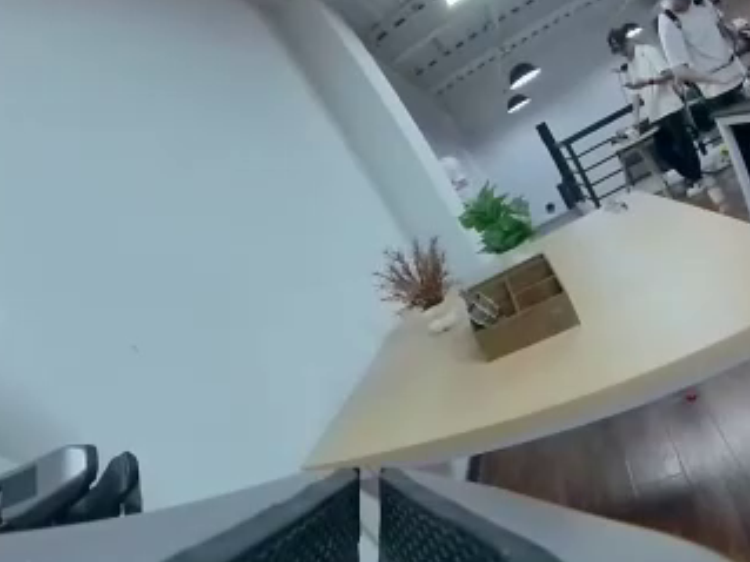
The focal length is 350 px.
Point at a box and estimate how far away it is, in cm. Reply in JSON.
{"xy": [523, 309], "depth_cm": 70.8}
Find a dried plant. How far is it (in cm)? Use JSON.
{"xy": [417, 273], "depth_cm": 99.0}
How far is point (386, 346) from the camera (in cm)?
120.3
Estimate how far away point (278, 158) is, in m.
1.220
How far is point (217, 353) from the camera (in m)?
0.714
